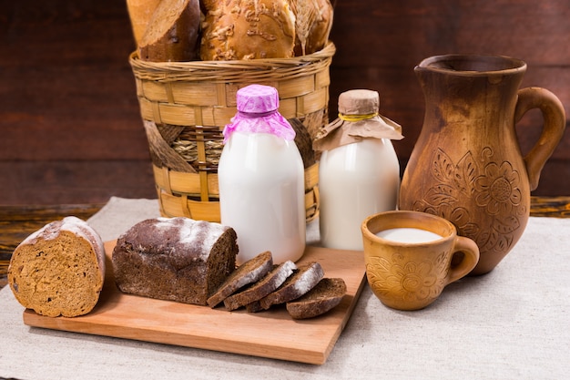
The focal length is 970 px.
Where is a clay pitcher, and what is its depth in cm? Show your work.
Position in the image: (479, 149)
Opposite edges: (477, 273), (479, 56)
Size in the image = √((479 - 477)² + (273 - 56)²) = 217 px
Physical size ≈ 24.7 cm
Depth = focal length × physical size / size in the image = 970 × 24.7 / 217 = 110.4 cm
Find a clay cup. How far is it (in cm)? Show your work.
Position in the image: (413, 257)
Opposite edges: (364, 255), (478, 260)
Size in the image = √((478 - 364)² + (260 - 255)²) = 114 px
Physical size ≈ 12.6 cm
Depth = focal length × physical size / size in the image = 970 × 12.6 / 114 = 107.2 cm
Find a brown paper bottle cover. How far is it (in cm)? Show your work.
Position in the image: (357, 121)
Opposite edges: (313, 141), (385, 117)
Size in the image = √((385 - 313)² + (141 - 117)²) = 76 px
Physical size ≈ 9.2 cm
Depth = focal length × physical size / size in the image = 970 × 9.2 / 76 = 117.4 cm
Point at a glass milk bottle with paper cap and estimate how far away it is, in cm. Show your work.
Position in the image: (261, 178)
Opposite edges: (252, 85), (274, 261)
Size in the image = √((274 - 252)² + (261 - 85)²) = 177 px
Physical size ≈ 21.0 cm
Depth = focal length × physical size / size in the image = 970 × 21.0 / 177 = 115.1 cm
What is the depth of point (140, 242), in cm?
110.6
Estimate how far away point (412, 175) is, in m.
1.145
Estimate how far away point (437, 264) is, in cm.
106.8
